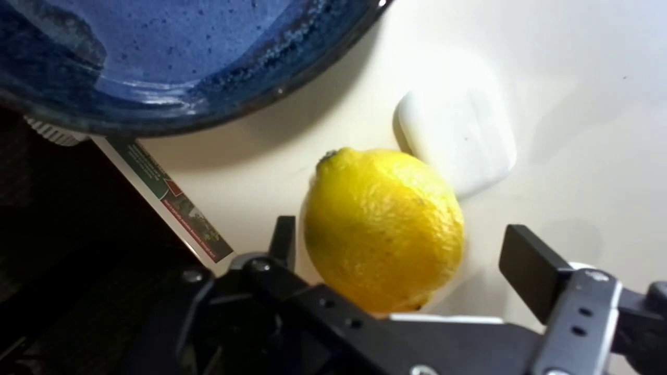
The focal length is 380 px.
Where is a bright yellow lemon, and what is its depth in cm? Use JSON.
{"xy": [383, 229], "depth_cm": 14.3}
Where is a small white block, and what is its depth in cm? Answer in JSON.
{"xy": [464, 144], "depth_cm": 17.6}
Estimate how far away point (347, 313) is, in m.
0.088
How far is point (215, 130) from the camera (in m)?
0.183
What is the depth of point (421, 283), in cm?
14.9
